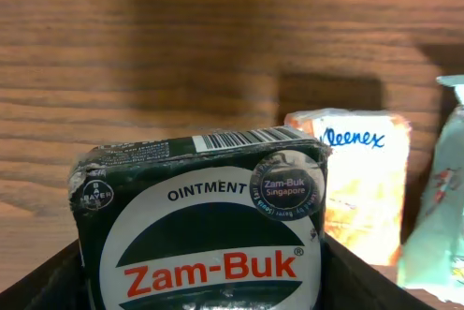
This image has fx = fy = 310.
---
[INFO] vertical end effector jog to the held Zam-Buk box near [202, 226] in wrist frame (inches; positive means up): 1.0
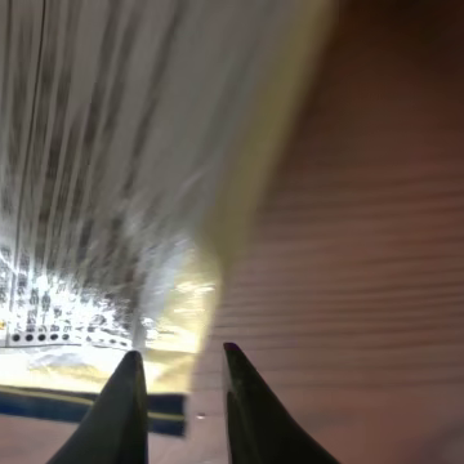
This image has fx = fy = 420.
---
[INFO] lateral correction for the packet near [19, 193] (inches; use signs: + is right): -1.5
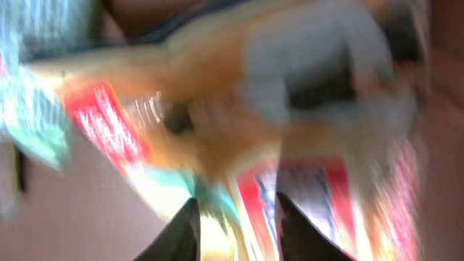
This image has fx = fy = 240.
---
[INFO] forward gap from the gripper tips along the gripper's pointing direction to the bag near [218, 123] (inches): 0.8
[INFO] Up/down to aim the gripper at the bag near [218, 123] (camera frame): up
